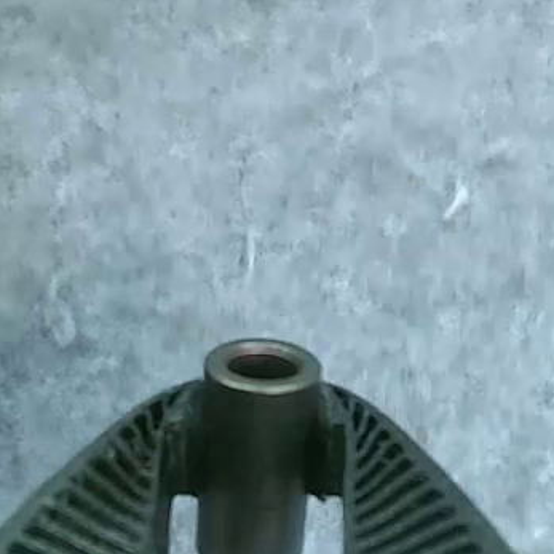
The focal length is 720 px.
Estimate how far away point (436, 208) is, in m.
0.201
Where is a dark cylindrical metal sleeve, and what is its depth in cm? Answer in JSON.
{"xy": [259, 396], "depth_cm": 10.8}
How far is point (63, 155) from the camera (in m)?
0.207
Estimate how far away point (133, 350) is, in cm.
19.5
